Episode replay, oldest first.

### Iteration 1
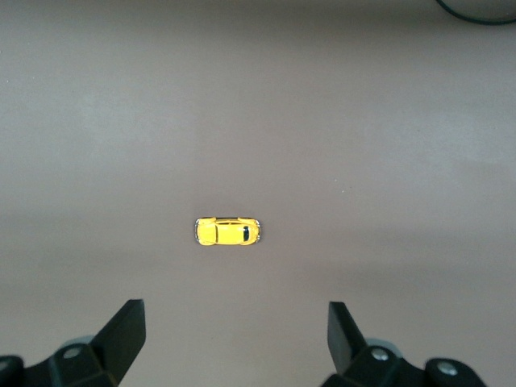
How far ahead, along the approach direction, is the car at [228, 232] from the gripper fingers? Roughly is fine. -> 35 cm

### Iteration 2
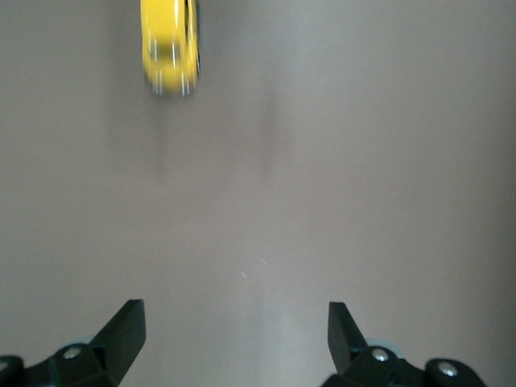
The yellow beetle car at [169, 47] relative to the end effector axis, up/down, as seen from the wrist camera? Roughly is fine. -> 16 cm up
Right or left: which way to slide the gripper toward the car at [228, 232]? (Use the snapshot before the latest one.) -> Left
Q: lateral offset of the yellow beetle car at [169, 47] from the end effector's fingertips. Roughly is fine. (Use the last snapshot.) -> 6 cm left
